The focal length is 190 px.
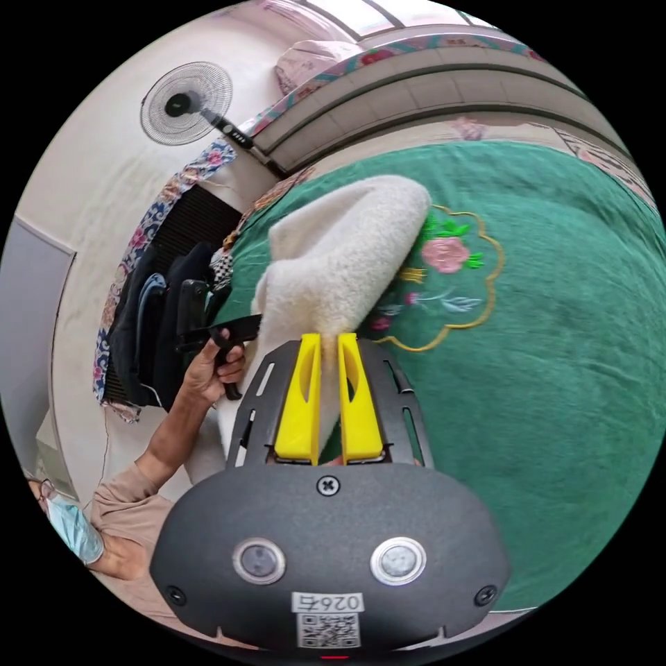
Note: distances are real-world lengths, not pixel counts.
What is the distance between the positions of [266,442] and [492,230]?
1.070ft

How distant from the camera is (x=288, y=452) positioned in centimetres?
5.9

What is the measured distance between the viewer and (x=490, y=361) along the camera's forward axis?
0.545 feet

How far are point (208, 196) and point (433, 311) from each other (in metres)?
1.451

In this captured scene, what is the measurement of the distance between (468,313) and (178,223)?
142.9 centimetres

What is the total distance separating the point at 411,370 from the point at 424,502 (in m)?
0.192

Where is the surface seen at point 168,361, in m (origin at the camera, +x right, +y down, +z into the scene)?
(-0.601, 0.085, 0.542)

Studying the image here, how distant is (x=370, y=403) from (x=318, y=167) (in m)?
0.983

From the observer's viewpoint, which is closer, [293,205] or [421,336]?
[421,336]

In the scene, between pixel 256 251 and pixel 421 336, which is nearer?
pixel 421 336

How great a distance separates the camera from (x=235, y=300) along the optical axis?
2.140ft

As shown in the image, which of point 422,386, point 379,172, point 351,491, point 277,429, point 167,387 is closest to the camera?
point 351,491

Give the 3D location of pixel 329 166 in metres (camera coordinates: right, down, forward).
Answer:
(-0.025, -0.679, 0.605)

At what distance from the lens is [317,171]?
0.651m

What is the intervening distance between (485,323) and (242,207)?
5.036 feet

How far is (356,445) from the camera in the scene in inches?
2.43

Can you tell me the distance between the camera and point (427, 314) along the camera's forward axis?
0.225 meters

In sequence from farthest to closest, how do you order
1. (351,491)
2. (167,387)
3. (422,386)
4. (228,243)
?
1. (228,243)
2. (167,387)
3. (422,386)
4. (351,491)

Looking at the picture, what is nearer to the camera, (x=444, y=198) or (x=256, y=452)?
(x=256, y=452)

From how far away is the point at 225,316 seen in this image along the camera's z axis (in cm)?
67.0

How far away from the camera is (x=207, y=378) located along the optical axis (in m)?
0.248

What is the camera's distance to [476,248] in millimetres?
201

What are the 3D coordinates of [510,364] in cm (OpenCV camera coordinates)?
(18.0, 2.8, 15.2)
